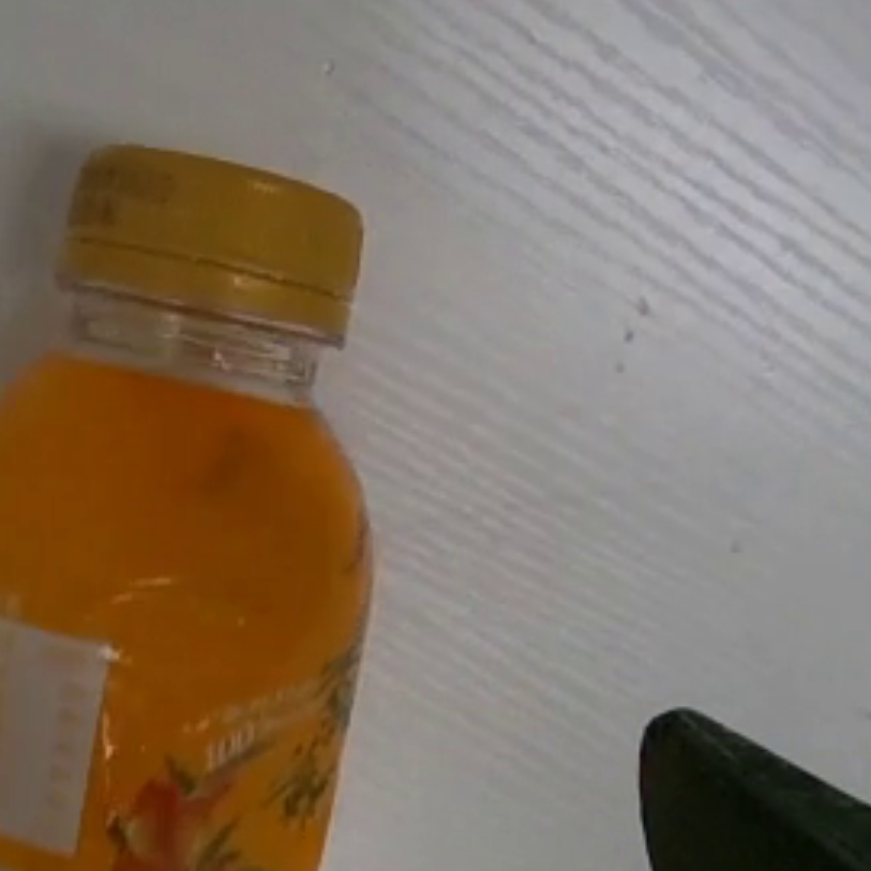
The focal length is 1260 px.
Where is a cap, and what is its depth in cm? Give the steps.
Position in the image: (175, 226)
Edges: (71, 205), (359, 270)
Apparent span = √((359 − 71)² + (270 − 205)²) = 295 px
Actual span ≈ 3.9 cm
Distance from the camera = focal length × actual span / apparent span = 1260 × 3.9 / 295 = 16.7 cm
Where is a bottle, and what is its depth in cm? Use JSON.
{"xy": [152, 592], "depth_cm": 15.2}
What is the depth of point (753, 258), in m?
0.202
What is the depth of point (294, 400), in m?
0.167
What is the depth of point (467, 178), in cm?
19.2
